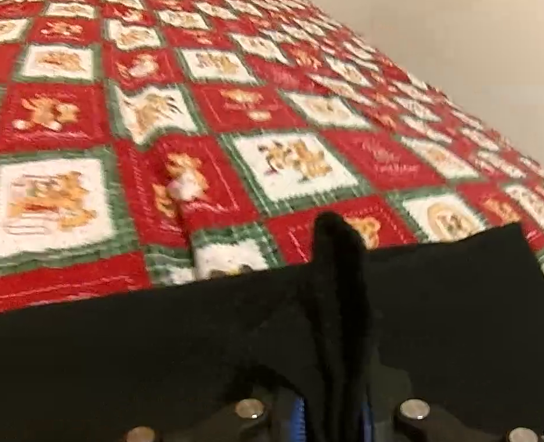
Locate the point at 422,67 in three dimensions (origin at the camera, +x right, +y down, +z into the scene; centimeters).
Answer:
(72.0, -78.8, 155.3)

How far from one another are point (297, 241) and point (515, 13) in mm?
1652

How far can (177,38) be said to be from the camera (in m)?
0.40

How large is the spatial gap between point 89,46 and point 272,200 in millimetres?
285

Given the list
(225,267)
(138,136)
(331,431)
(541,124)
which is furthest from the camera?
(541,124)

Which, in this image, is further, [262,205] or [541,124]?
[541,124]

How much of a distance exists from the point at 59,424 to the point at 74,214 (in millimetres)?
117

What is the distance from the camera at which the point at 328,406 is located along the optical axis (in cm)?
9.1

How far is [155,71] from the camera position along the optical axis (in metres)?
0.32

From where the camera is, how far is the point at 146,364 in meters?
0.12

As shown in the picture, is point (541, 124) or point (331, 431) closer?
point (331, 431)

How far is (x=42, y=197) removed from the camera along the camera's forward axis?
176 millimetres

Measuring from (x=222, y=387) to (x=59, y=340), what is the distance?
0.211 ft

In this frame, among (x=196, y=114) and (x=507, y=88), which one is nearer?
(x=196, y=114)

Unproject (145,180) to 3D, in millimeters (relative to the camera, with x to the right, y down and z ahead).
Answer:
(-80, -26, 213)

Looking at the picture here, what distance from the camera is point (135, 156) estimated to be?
0.743 ft

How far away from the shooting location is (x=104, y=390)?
106 mm

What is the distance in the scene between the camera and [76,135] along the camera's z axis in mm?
220

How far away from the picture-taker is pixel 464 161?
14.28 inches

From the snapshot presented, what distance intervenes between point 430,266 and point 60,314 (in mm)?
170

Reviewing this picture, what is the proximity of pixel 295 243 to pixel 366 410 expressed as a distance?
125 mm

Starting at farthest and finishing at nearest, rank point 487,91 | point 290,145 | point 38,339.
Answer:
1. point 487,91
2. point 290,145
3. point 38,339

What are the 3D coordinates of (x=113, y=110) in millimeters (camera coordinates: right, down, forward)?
(-128, -88, 253)
